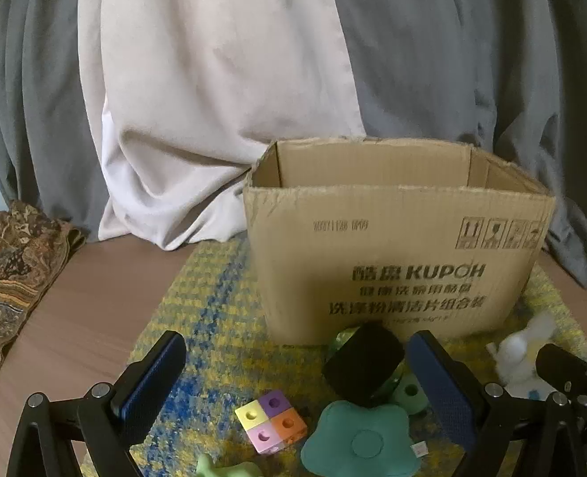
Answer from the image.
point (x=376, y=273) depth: 17.8cm
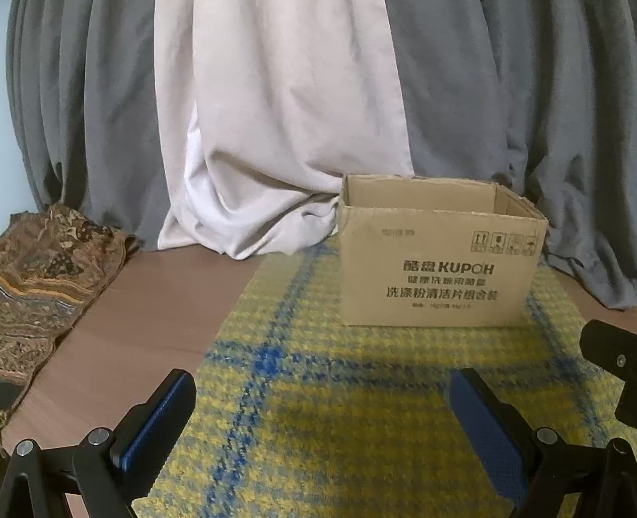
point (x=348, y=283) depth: 34.1cm
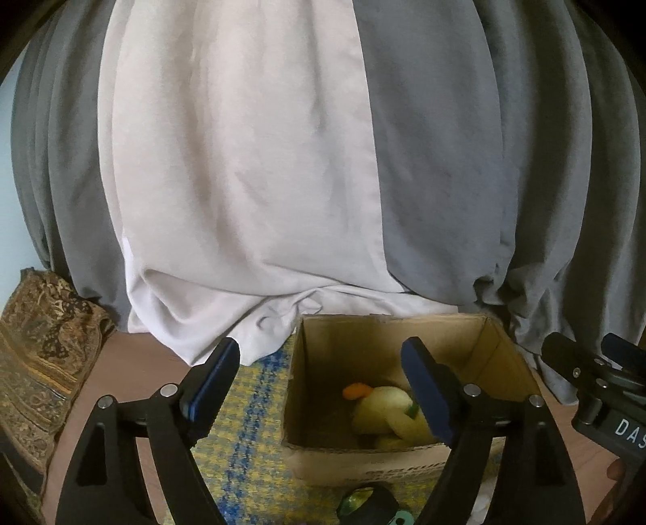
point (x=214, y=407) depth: 7.8cm
